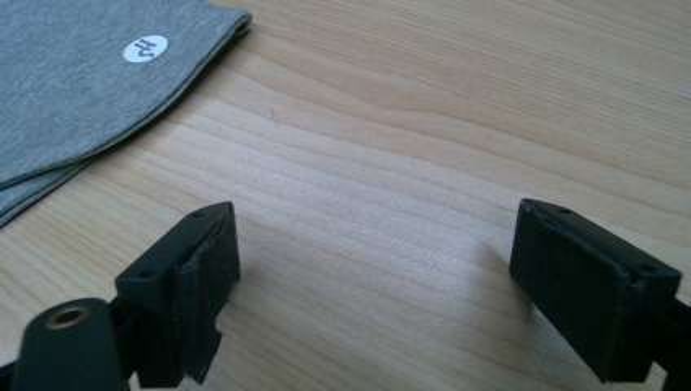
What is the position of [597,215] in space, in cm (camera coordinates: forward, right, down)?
(10.8, 7.8, 0.6)

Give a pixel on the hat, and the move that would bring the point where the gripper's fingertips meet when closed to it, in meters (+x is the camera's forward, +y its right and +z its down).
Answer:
(80, 90), offset (0.022, -0.110, -0.047)

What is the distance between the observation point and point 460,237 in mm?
106

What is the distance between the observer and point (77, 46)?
0.147 metres

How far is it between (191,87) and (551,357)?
148 mm

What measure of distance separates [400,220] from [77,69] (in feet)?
0.459

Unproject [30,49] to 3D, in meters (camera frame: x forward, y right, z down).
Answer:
(0.145, -0.130, -0.060)

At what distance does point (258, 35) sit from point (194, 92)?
1.55 inches

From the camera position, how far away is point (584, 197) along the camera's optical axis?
0.366 ft

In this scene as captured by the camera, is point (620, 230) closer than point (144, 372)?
No

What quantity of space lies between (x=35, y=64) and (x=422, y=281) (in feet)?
0.558

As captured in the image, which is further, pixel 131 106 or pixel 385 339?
pixel 131 106

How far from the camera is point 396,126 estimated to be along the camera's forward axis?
12.7 cm

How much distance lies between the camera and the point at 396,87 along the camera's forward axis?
0.136 m

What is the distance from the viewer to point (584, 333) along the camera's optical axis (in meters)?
0.065

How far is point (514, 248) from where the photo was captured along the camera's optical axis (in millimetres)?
86

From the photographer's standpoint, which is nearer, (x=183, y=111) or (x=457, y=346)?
(x=457, y=346)

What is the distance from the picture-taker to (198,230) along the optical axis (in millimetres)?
72
